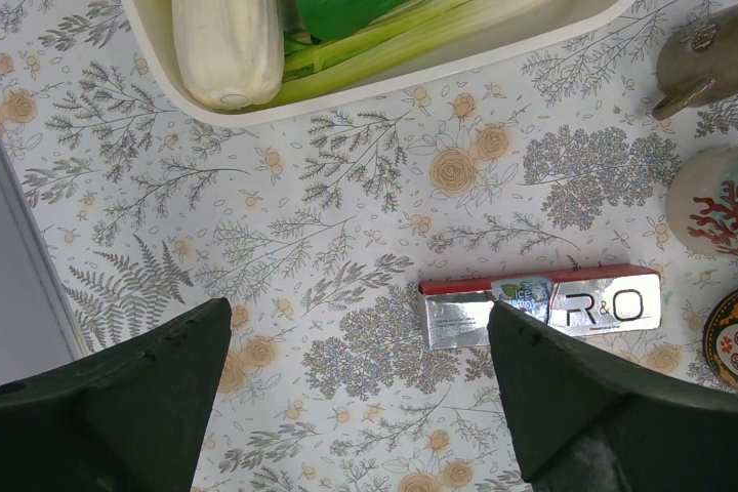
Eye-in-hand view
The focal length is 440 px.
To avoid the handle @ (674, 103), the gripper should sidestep left.
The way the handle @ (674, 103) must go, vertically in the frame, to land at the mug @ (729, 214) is down.
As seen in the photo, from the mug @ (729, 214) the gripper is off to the left.
